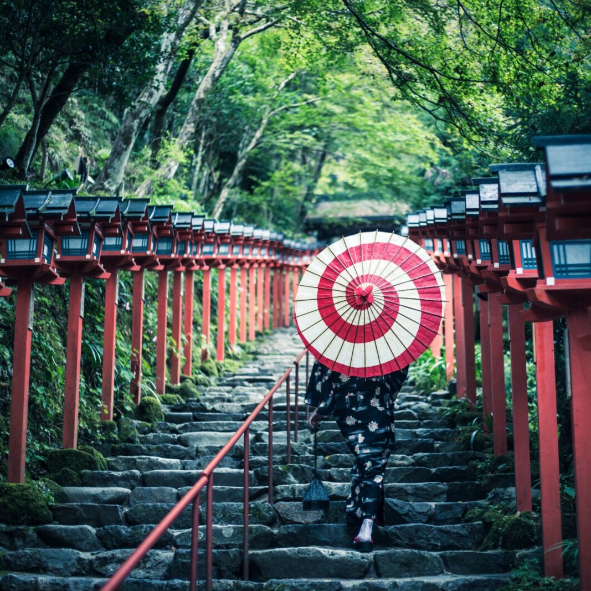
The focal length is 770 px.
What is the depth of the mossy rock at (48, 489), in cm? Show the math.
Endpoints: (40, 478), (65, 502)
Real span ≈ 33.0 cm
Span in the image = √((65 - 40)² + (502 - 478)²) = 35 px
Depth = focal length · real span / span in the image = 770 · 33.0 / 35 = 726.0 cm
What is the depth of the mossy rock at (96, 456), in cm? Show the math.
Endpoints: (81, 445), (106, 470)
Real span ≈ 37.9 cm
Span in the image = √((106 - 81)² + (470 - 445)²) = 35 px
Depth = focal length · real span / span in the image = 770 · 37.9 / 35 = 833.8 cm
